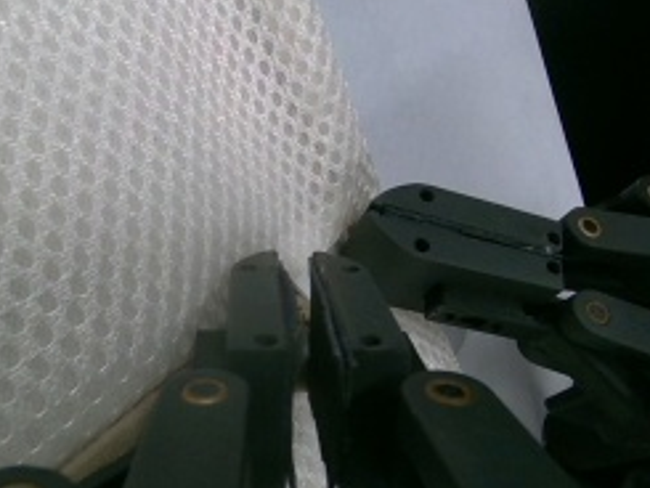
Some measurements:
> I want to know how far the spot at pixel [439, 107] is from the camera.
195 mm
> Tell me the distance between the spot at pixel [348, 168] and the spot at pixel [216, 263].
47 mm
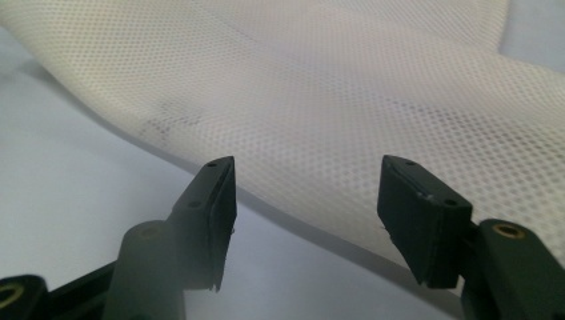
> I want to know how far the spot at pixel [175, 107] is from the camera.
202 mm
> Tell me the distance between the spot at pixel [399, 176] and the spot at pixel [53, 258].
190 mm
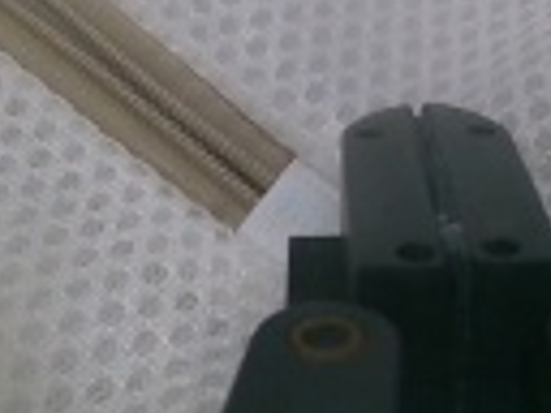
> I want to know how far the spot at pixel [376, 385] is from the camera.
63 mm
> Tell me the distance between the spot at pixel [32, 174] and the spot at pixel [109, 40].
20 mm
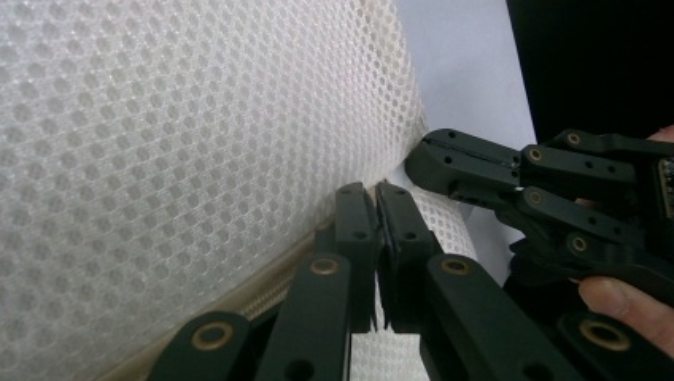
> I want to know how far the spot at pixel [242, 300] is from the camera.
82 mm
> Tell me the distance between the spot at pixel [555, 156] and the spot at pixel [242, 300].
130 mm
